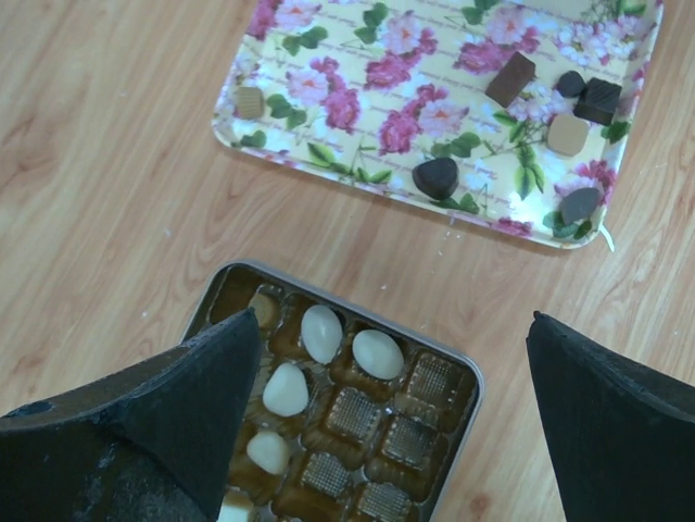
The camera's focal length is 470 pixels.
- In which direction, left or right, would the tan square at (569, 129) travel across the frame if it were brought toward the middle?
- Left
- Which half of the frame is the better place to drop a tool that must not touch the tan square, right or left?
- Left
